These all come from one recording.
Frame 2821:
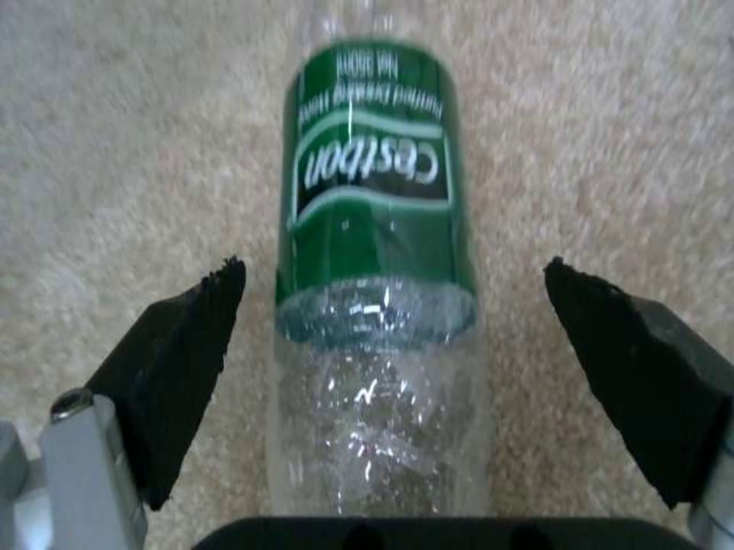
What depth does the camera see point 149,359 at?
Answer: 7.7 cm
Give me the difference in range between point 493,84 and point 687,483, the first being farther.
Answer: 10.1 cm
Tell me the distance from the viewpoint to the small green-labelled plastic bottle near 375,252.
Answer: 9.4 cm
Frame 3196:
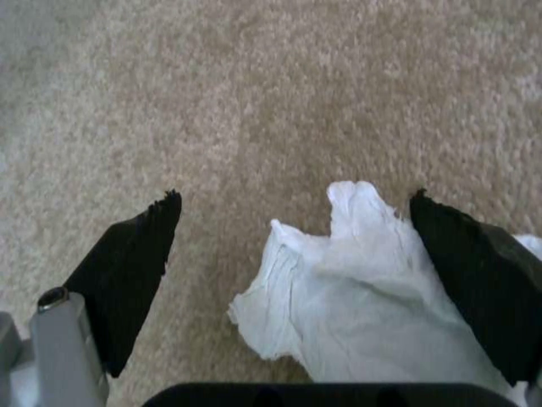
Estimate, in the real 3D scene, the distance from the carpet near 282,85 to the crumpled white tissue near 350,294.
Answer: 8.7 cm
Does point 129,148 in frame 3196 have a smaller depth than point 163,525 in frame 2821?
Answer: nope
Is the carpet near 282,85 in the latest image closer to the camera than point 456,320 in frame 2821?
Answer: nope
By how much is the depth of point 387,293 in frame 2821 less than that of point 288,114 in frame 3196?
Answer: 4.6 cm
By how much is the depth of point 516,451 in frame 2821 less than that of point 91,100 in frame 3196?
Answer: 5.5 cm
